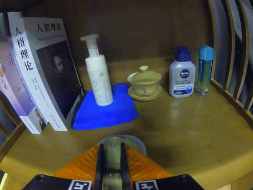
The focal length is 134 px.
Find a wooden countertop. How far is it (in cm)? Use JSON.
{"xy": [185, 132], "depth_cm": 20.6}
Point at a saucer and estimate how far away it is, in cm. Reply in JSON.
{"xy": [145, 98], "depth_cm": 29.7}
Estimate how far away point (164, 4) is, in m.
0.249
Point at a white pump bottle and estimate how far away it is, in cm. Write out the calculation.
Pixel: (98, 73)
Endpoints: (87, 72), (107, 67)
Size in the image = √((107 − 87)² + (72 − 67)²) = 21 px
Real size ≈ 4.2 cm
Distance = focal length × real size / size in the image = 134 × 4.2 / 21 = 26.8 cm
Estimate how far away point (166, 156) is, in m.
0.172
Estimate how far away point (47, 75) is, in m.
0.221
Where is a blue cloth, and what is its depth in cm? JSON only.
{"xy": [105, 112], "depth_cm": 26.6}
